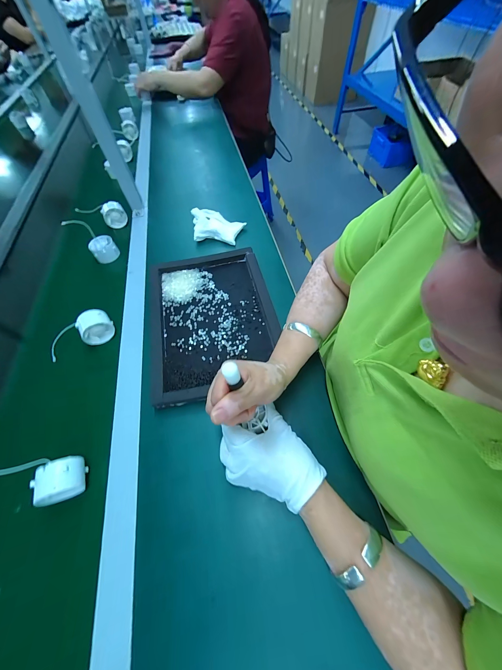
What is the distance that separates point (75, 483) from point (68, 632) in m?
0.218

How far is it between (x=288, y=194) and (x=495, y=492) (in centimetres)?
217.4

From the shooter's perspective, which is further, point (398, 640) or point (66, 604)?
point (66, 604)

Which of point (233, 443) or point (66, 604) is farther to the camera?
point (66, 604)

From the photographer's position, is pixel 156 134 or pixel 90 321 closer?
pixel 90 321

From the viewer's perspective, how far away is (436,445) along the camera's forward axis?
167 mm

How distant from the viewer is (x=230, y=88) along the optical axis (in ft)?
3.244

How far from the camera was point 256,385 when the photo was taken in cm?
25.5

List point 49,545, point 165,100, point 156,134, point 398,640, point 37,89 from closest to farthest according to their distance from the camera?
point 398,640 < point 49,545 < point 156,134 < point 165,100 < point 37,89

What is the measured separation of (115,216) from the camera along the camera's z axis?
588mm

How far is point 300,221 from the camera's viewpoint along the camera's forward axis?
5.911 ft

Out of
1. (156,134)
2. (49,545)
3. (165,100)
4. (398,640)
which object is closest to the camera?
(398,640)

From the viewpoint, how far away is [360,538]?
0.772ft

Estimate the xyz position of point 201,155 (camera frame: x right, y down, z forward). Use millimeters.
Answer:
(-166, -605, 802)

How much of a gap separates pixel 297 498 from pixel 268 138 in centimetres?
147.4

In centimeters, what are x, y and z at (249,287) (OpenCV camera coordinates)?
(-0.4, -9.3, 46.4)

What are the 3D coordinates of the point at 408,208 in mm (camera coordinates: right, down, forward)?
(142, -113, 213)

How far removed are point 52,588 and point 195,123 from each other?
4.485 feet

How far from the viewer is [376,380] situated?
21.1 cm

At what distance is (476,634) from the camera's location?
176 millimetres

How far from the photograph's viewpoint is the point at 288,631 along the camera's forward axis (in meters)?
0.288

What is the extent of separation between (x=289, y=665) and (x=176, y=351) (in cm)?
39.7

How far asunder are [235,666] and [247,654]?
15mm
